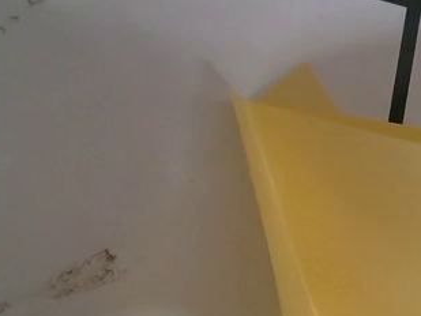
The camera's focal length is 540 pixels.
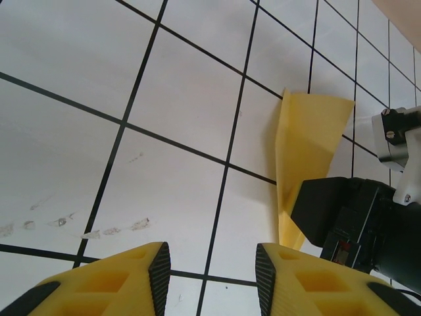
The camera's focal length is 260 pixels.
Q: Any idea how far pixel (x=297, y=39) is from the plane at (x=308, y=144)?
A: 14.2 centimetres
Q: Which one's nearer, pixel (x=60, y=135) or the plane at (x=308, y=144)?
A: pixel (x=60, y=135)
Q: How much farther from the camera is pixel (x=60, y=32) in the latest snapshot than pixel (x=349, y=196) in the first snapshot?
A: 7.3 centimetres
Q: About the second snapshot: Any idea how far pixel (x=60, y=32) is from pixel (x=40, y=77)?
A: 3.9 centimetres
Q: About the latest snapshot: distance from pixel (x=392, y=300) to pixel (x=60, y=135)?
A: 19.2 centimetres
